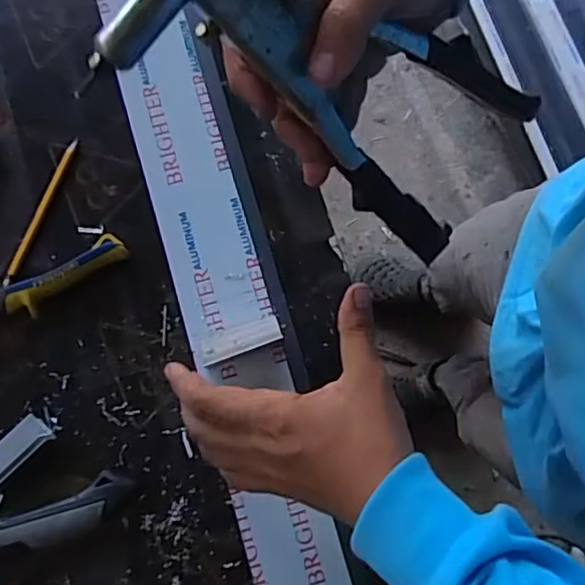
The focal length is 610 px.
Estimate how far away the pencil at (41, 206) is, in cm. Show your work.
Opposite edges: (76, 138), (5, 287)
Real size across the view ≈ 14.1 cm
Size in the image = √((76 − 5)² + (287 − 138)²) = 165 px
Depth = focal length × real size / size in the image = 610 × 14.1 / 165 = 52.1 cm
